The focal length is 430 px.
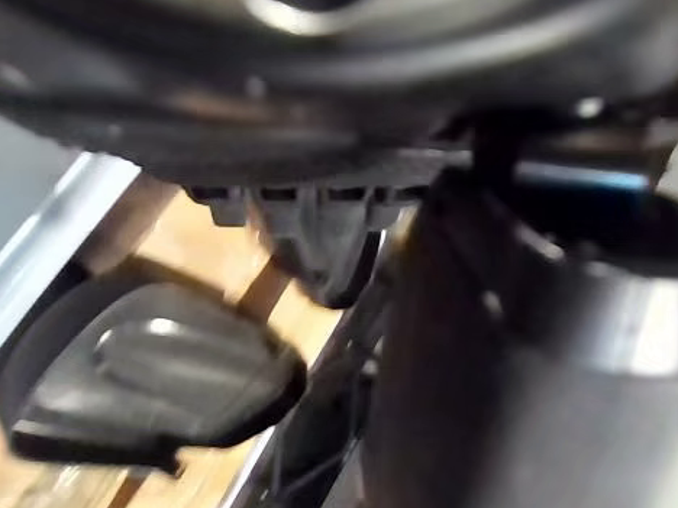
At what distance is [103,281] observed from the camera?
0.264 meters

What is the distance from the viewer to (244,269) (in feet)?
1.276

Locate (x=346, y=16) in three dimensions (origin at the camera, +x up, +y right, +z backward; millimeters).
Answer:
(25, 1, -46)

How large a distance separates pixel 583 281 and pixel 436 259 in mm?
17

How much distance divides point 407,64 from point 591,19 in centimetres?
1.8

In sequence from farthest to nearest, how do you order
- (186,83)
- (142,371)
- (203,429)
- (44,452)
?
(203,429) → (142,371) → (44,452) → (186,83)

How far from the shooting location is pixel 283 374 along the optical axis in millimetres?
452

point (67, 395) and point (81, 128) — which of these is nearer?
point (81, 128)

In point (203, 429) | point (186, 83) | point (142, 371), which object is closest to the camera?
point (186, 83)

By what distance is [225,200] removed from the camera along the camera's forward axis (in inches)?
3.94

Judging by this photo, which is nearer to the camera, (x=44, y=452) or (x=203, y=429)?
(x=44, y=452)

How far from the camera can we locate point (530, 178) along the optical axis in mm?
52

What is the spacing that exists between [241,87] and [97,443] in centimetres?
33.4

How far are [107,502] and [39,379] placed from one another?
17.4cm

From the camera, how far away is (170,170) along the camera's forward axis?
0.067 metres

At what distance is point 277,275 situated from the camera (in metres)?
0.424

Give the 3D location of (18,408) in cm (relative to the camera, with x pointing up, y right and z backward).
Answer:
(-9.2, -19.1, -24.1)

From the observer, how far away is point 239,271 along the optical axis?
1.267 feet

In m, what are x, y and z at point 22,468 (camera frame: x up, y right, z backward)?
(-0.140, -0.207, -0.263)

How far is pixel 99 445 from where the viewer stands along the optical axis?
0.297 metres

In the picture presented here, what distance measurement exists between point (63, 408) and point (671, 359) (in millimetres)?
318

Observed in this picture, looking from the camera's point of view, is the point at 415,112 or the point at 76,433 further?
the point at 76,433

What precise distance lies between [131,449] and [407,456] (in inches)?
13.33
